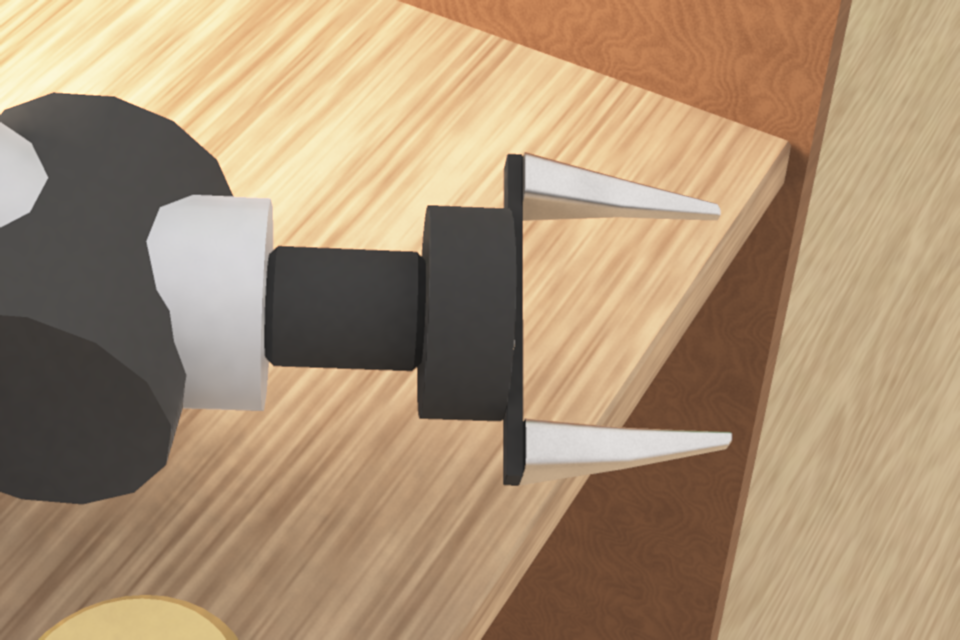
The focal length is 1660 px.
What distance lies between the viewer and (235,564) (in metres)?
0.65

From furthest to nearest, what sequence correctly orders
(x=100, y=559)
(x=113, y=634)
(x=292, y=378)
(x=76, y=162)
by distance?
(x=292, y=378), (x=100, y=559), (x=76, y=162), (x=113, y=634)

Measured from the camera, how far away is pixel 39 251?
1.750ft

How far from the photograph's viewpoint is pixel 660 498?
1070 millimetres

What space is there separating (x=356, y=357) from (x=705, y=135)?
1.004 ft

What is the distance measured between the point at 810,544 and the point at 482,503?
2.811 ft

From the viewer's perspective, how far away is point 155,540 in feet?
2.15

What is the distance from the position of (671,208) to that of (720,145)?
0.21m

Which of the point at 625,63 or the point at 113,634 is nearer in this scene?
the point at 113,634

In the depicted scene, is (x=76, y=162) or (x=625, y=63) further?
(x=625, y=63)

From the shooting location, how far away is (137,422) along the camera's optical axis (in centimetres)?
54.7

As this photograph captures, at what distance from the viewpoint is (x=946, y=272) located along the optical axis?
1.70 meters

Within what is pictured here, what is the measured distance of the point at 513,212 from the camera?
0.61 metres

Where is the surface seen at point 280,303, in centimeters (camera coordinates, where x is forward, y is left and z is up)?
(57.1, 6.9, 0.6)

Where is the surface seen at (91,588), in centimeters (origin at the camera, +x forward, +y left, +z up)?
(64.0, 15.0, -10.4)

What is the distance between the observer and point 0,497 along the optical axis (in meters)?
0.67

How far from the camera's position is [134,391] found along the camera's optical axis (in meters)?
0.54

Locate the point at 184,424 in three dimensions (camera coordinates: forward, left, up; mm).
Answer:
(696, 124, -44)

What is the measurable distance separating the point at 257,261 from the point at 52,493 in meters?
0.11

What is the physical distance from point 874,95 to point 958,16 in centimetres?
19.4

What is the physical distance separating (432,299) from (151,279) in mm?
94

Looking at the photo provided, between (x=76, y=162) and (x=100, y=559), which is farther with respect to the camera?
(x=100, y=559)

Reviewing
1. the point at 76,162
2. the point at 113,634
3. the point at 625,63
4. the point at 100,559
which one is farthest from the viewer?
the point at 625,63
